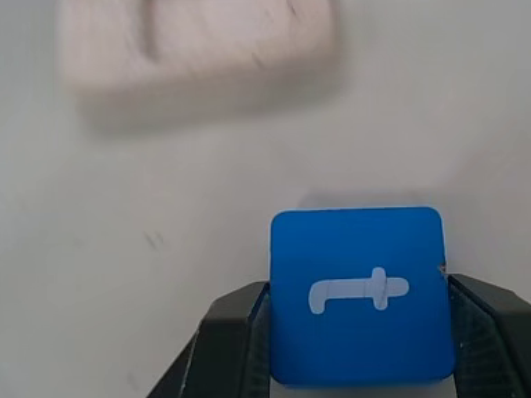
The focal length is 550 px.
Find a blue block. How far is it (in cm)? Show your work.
Location: (360, 310)
Edges: (357, 209), (363, 384)
Size in pixels = √((363 − 357)² + (384 − 209)²) = 175 px
Physical size ≈ 3.1 cm
Depth = focal length × physical size / size in pixels = 550 × 3.1 / 175 = 9.7 cm
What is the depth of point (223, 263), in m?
0.121
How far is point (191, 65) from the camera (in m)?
0.122
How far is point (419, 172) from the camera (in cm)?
12.8
